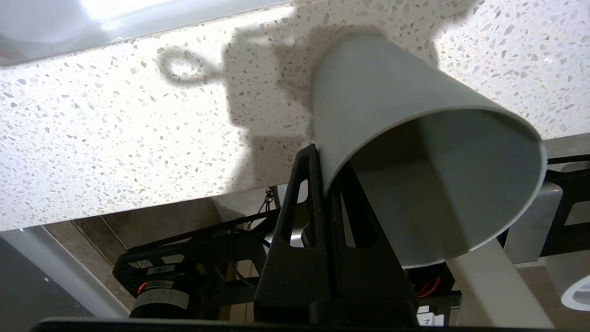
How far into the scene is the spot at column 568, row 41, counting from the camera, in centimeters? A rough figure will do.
19 cm
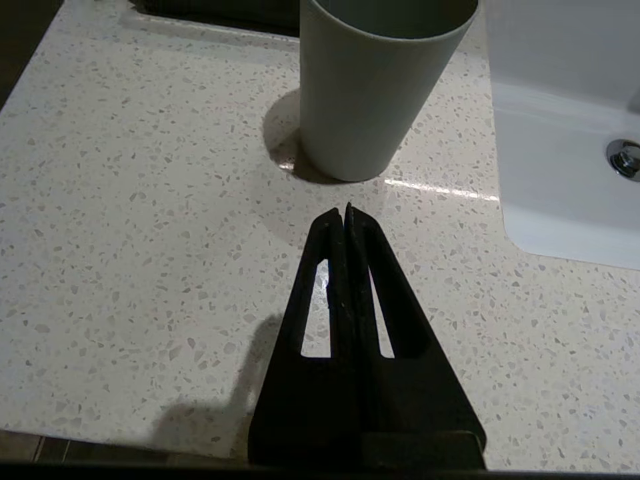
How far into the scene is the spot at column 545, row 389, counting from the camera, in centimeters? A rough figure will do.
23 cm
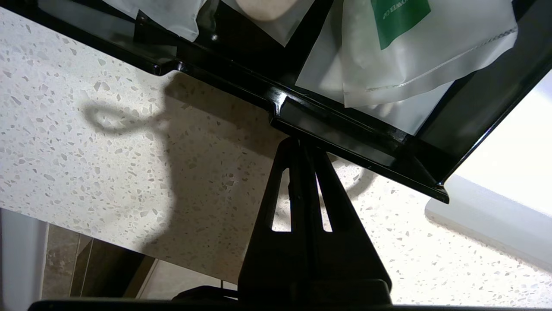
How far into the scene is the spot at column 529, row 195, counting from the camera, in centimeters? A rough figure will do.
34 cm
